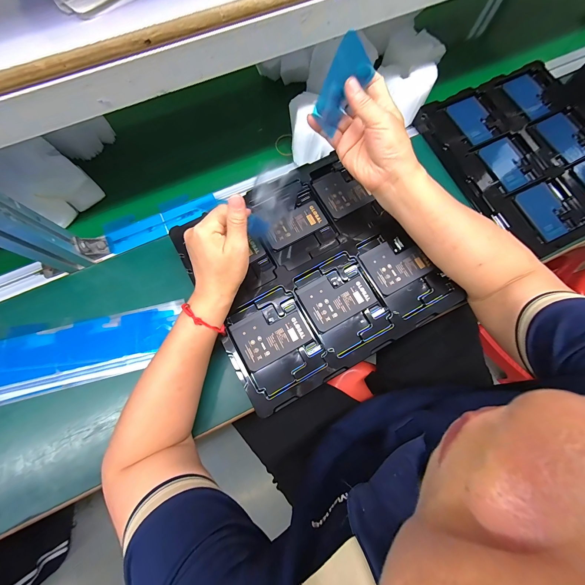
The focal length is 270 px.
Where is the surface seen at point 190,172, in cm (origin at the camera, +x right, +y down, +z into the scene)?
(-18.4, -21.7, 48.6)

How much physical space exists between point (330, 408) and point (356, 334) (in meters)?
0.298

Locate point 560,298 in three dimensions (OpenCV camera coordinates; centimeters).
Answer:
(27.4, 0.6, 27.5)

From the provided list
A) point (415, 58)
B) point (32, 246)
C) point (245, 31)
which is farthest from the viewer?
point (415, 58)

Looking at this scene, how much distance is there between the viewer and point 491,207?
42.6 centimetres

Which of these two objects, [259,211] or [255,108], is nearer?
[259,211]

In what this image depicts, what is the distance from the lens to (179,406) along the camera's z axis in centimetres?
30.3

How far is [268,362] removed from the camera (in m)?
0.341

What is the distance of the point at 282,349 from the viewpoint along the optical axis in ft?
1.135

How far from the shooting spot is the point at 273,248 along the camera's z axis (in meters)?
0.377

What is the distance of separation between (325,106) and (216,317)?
0.265m

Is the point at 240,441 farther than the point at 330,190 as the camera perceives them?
Yes

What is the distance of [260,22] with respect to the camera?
27.1cm

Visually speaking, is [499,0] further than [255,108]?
Yes

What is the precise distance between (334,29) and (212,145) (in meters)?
0.280

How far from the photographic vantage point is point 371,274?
14.60 inches

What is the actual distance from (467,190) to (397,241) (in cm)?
18.5

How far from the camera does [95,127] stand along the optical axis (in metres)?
0.446

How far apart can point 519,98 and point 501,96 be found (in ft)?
0.121

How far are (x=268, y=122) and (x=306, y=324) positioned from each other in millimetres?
382

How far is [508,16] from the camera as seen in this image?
72.8 cm

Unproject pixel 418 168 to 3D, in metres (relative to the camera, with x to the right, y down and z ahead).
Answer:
(0.144, -0.141, 0.307)

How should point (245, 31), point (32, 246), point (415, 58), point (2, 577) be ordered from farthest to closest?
1. point (2, 577)
2. point (415, 58)
3. point (32, 246)
4. point (245, 31)
